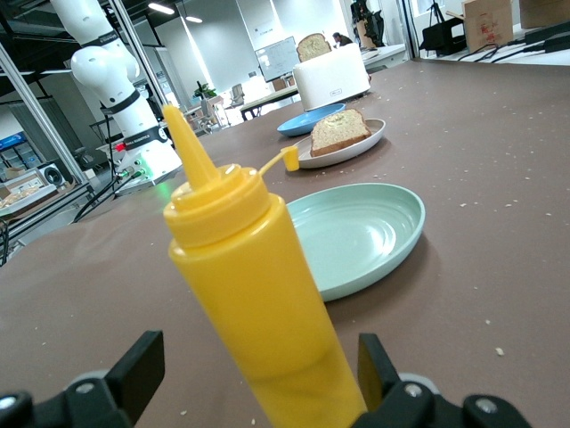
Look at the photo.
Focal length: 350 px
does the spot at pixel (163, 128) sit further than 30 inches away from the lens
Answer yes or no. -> Yes
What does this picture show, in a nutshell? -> A robot gripper's view of a yellow squeeze bottle on a brown table, with plates, bread and a toaster behind it.
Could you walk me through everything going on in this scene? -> A yellow squeeze bottle stands between the dark fingers of a gripper, over a brown table scattered with crumbs. Behind it are an empty pale green plate, a slice of bread on a white plate, a blue plate and a white toaster with bread sticking out of the top. A white robot arm and a bright, open workspace are visible in the background.
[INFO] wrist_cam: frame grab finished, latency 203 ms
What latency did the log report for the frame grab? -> 203 ms
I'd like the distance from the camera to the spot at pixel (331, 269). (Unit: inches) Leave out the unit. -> 12
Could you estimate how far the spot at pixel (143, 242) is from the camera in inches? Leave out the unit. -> 23
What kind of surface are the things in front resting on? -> A brown tabletop
